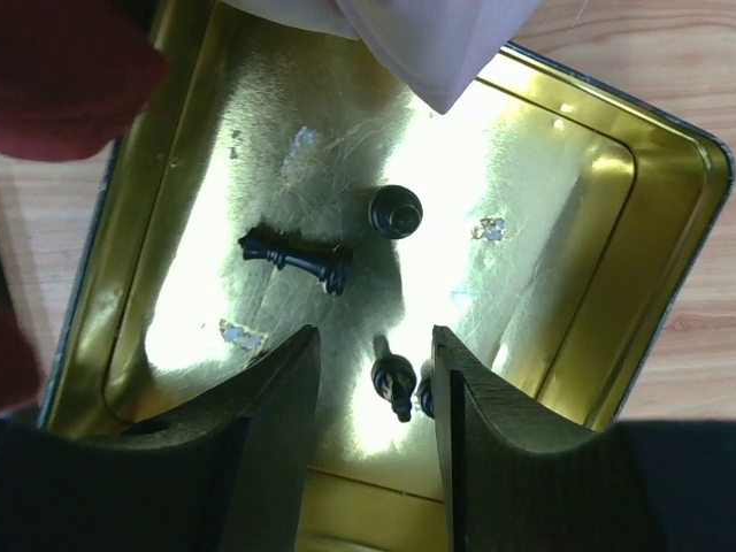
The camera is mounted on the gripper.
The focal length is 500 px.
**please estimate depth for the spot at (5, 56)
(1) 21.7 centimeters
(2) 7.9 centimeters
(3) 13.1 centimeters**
2

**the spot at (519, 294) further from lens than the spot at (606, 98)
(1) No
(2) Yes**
2

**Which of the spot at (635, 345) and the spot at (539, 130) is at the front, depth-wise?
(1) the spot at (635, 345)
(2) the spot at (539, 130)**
1

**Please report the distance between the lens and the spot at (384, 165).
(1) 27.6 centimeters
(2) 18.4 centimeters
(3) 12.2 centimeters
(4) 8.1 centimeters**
2

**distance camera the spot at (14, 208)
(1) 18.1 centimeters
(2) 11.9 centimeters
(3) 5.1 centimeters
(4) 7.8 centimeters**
1

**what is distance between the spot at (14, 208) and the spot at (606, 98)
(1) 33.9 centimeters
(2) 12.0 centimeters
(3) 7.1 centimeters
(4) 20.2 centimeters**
4

